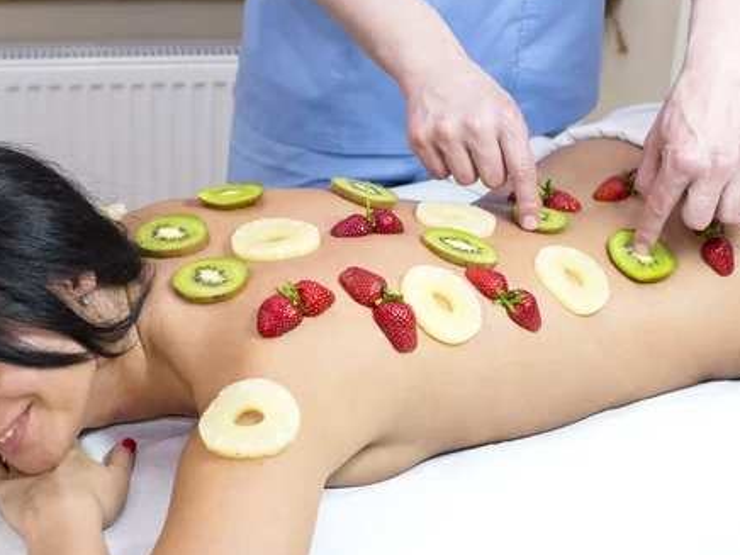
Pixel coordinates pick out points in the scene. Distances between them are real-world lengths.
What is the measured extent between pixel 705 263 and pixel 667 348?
0.43 ft

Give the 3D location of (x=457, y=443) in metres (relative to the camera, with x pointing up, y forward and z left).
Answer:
(-0.19, 1.37, -0.10)

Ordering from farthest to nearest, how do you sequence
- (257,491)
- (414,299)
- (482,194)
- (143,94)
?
(143,94) > (482,194) > (414,299) > (257,491)

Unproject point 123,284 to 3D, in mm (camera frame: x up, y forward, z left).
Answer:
(-8, 1329, 273)

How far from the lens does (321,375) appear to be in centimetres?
123

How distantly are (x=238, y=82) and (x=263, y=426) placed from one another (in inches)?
36.4

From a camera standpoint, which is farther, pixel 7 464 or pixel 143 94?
pixel 143 94

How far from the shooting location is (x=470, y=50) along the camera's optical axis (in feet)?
6.02

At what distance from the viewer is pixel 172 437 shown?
144 cm

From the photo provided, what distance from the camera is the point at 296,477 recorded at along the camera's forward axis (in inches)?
45.1

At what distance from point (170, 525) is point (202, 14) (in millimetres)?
2154

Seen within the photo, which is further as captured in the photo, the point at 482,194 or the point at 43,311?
the point at 482,194

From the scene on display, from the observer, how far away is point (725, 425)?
1.42 m

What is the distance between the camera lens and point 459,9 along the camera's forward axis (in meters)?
1.80

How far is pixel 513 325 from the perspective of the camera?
4.49 ft

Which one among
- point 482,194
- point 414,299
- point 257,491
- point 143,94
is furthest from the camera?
point 143,94

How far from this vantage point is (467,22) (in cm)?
182

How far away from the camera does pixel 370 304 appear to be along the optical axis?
1.31 m

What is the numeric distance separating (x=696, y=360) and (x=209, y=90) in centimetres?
180

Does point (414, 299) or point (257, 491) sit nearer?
point (257, 491)

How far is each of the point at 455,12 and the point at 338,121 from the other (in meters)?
0.24

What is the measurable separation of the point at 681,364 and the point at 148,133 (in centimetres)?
186

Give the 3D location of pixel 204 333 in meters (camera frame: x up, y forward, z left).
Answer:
(-0.06, 1.31, 0.18)
